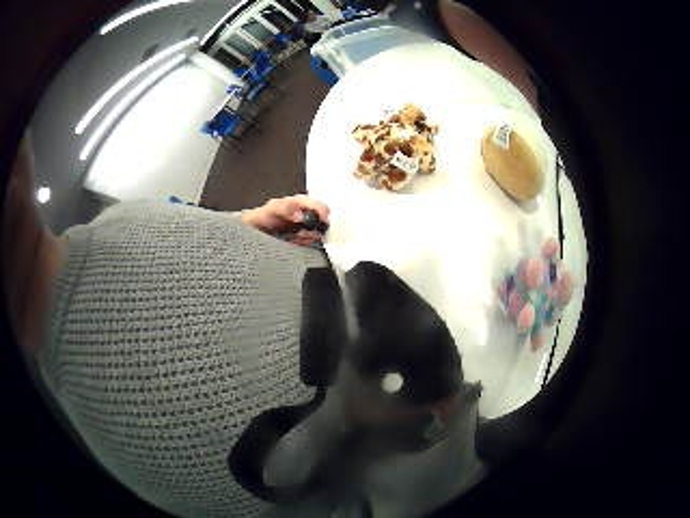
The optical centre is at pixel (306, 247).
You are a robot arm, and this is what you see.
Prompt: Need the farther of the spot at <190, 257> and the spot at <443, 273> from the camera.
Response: The spot at <443, 273>

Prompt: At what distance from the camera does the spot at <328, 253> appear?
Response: Approximately 11.0 inches

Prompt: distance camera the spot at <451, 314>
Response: Approximately 5.9 inches

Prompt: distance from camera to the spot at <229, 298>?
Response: Approximately 4.6 inches

